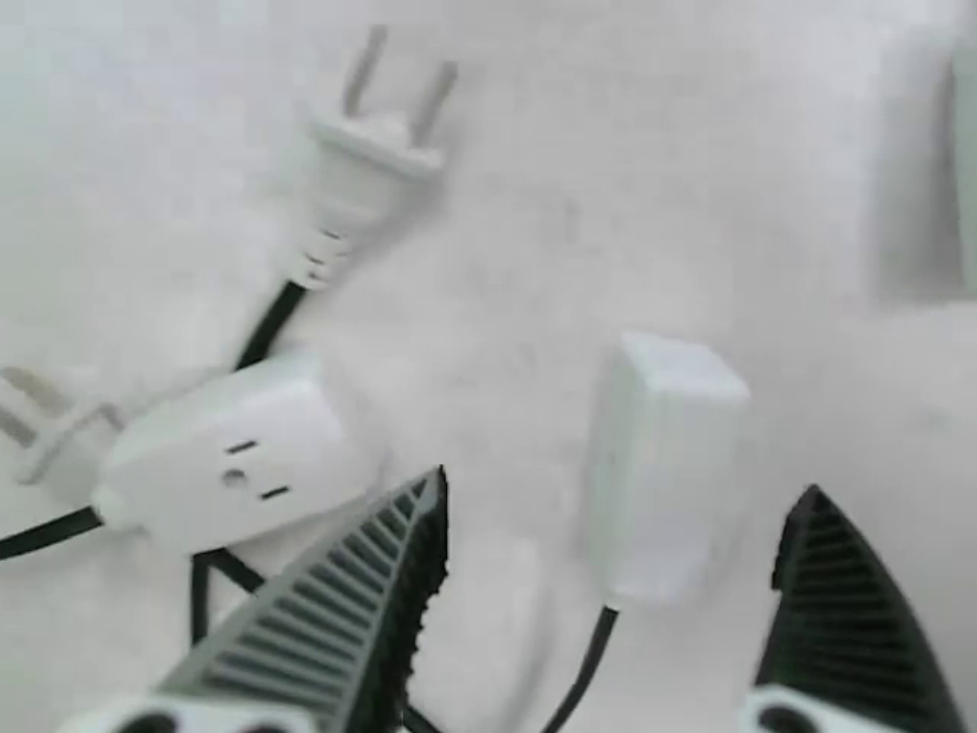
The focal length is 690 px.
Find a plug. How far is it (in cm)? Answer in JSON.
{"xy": [269, 446], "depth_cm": 12.4}
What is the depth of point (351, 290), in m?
0.13
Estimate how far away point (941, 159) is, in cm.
12.1
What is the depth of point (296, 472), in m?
0.13
